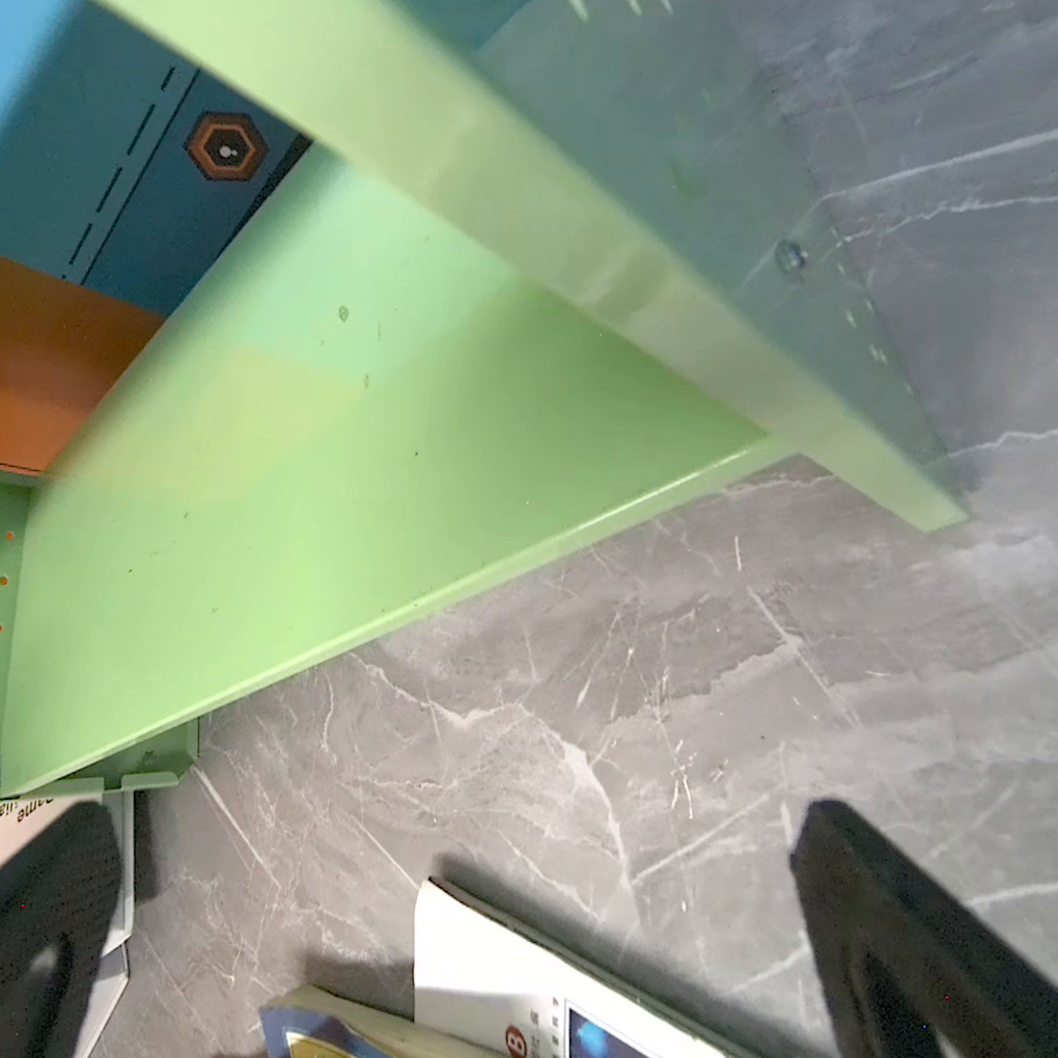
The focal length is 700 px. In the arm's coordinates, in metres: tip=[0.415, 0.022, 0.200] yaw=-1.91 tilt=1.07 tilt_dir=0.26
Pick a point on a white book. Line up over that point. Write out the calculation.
White book: pixel (500, 991)
Where the gripper would land: (871, 760)
Error right in the image ~ -0.146 m
Error up in the image ~ -0.084 m
Image right, in the arm's axes = (cos(yaw), sin(yaw)) = (cos(-1.91), sin(-1.91)) = (-0.333, -0.943)
Image up, in the arm's axes = (-sin(yaw), cos(yaw)) = (0.943, -0.333)
Move = error right * image right + error up * image up = -0.146 * (-0.333, -0.943) + (-0.084) * (0.943, -0.333) = (-0.031, 0.166) m
Goal = tip + move = (0.415, 0.022) + (-0.031, 0.166) = (0.384, 0.188) m
Length of the move = sqrt((-0.031)**2 + 0.166**2) = 0.169 m
Lined up before the move (within 0.02 m)? 0.169 >= 0.02, so no
